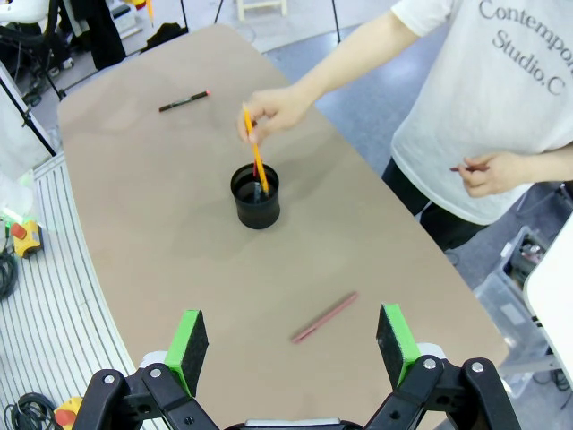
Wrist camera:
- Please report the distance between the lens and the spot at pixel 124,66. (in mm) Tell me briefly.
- Looking through the camera, the spot at pixel 124,66 is about 830 mm away.
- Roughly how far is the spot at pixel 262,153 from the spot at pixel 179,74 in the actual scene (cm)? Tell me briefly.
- The spot at pixel 262,153 and the spot at pixel 179,74 are 38 cm apart.
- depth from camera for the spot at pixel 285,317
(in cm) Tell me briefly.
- The camera sees the spot at pixel 285,317 at a depth of 54 cm.
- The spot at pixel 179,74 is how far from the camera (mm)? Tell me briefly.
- The estimated depth of the spot at pixel 179,74 from the camera is 801 mm.
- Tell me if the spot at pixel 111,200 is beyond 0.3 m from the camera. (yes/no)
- yes
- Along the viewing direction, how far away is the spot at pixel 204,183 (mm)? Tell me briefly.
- Measured from the camera, the spot at pixel 204,183 is 651 mm away.
